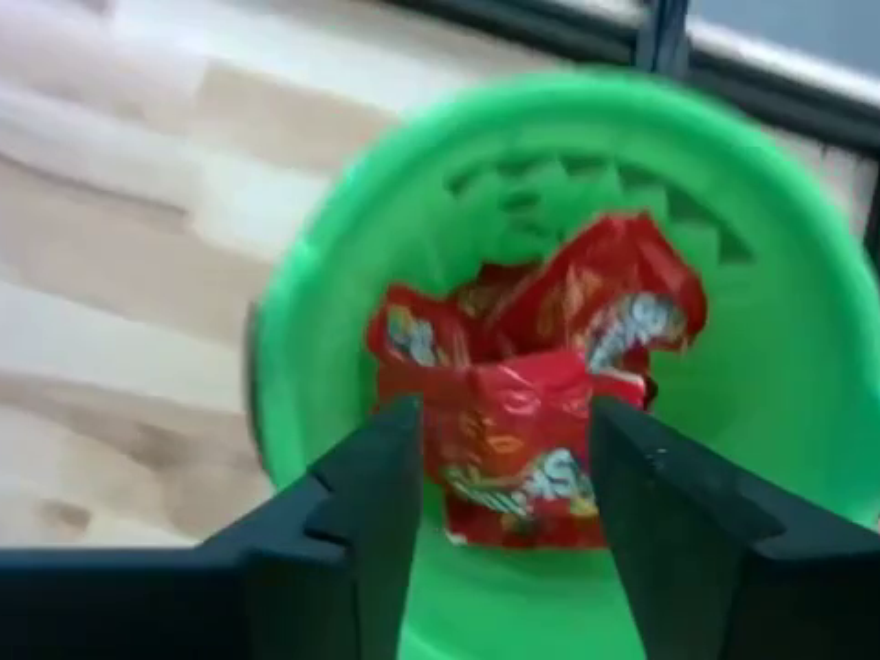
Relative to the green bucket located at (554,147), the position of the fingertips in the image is lower.
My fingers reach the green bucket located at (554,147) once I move 1.7 centimeters right, 4.3 centimeters up and 9.3 centimeters forward.
